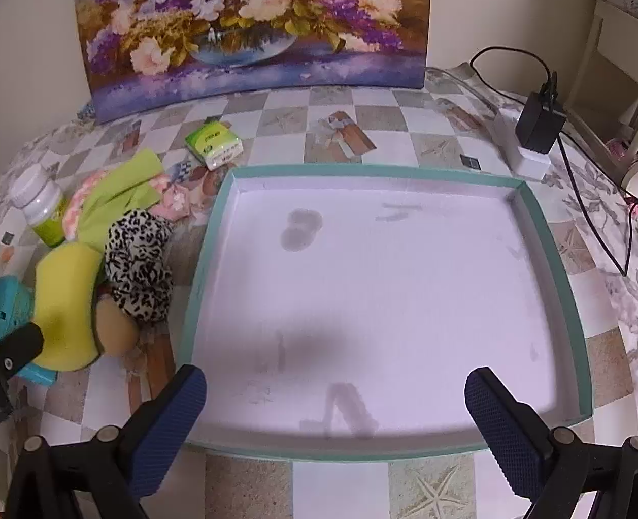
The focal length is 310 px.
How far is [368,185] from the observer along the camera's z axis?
28.7 cm

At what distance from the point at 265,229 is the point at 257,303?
7.1 cm

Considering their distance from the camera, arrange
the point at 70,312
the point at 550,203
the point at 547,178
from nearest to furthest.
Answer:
the point at 70,312 < the point at 550,203 < the point at 547,178

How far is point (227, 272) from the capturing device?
24.9 cm

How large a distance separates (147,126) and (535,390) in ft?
1.916

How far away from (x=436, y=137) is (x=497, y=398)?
33.9 centimetres

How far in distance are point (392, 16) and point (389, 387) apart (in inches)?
18.70

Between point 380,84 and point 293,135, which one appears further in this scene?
point 380,84

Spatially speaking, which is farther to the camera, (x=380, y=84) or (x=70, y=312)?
(x=380, y=84)

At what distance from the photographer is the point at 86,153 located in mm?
399

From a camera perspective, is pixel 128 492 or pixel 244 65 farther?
pixel 244 65

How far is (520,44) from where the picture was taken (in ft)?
1.281

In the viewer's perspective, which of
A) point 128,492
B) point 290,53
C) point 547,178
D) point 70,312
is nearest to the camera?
point 128,492

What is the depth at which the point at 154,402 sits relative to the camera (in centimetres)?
7.7

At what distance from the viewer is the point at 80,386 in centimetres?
19.7

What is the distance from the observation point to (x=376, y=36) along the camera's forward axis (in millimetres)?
372

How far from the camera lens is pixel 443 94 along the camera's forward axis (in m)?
0.416

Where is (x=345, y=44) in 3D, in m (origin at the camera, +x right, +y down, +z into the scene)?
(0.036, -0.322, 0.385)

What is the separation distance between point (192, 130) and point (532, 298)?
17.61 inches

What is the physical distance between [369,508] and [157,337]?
20.2cm

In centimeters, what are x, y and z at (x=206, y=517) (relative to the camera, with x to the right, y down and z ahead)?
(-7.8, 17.0, 14.5)

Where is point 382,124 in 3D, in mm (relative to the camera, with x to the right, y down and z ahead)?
(78, -168, 356)

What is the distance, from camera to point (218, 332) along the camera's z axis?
22.1cm
